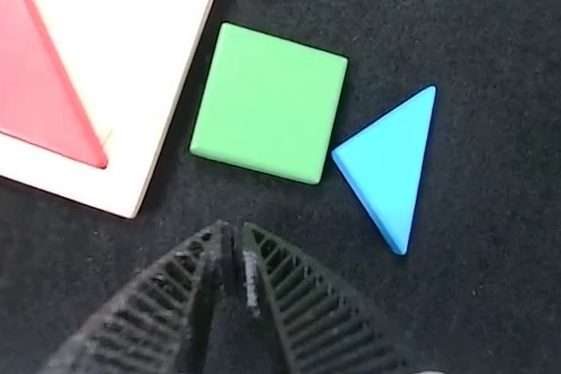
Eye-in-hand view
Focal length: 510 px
Query: Which side should I shove the blue triangle from, left or right, so it slides out of the frame across the more distant side edge?
a) left b) right
Result: b
Query: If x runs from the photo's left edge rightward, is the blue triangle's x minus the green square's x positive?
a) no b) yes
Result: b
Query: Trimming the image upward from its lower edge, which of the green square or the blue triangle is the first to be trimmed off?
a) the blue triangle b) the green square
Result: a
